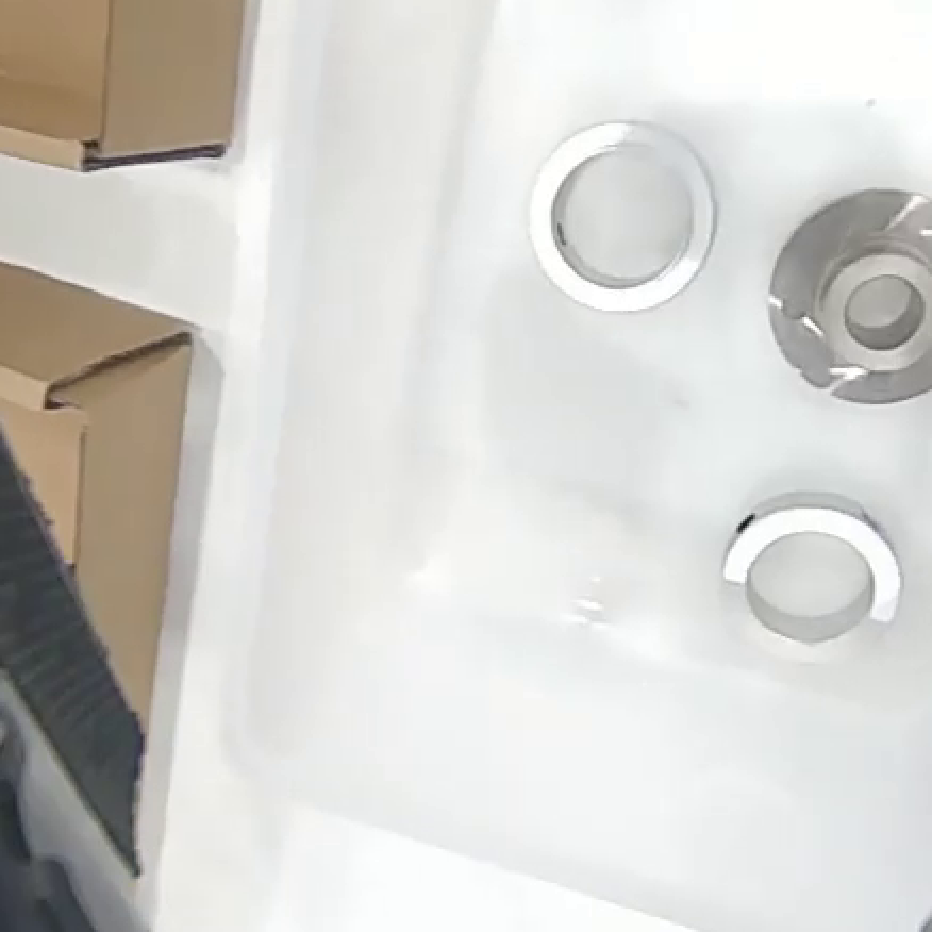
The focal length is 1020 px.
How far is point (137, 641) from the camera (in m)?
0.35
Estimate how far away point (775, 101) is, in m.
0.26
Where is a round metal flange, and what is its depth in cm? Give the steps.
Pixel: (571, 264)
Opposite edges: (621, 122), (621, 311)
Span in the image = 311 - 122 = 189 px
True span ≈ 4.9 cm
Depth = focal length * true span / span in the image = 1020 * 4.9 / 189 = 26.4 cm
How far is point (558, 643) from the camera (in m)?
0.33
